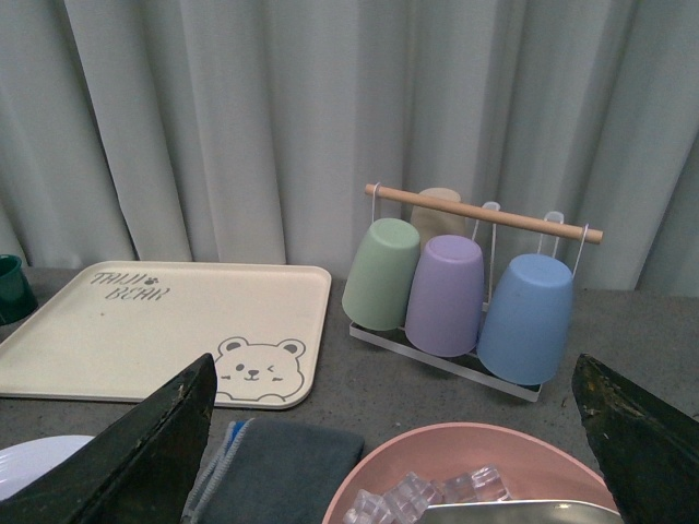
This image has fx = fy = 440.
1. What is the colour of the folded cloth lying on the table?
Dark grey
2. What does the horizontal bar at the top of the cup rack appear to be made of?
Wood
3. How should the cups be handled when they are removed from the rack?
Grasp each cup gently and lift it clear of the rack without tipping its neighbours.
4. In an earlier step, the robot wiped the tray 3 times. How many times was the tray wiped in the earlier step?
3 times
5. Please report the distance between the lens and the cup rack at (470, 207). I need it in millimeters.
about 467 millimetres
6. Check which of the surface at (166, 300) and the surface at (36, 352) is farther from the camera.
the surface at (166, 300)
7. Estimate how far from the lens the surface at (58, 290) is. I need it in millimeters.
about 645 millimetres
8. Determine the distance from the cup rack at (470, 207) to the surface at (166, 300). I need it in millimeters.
about 429 millimetres
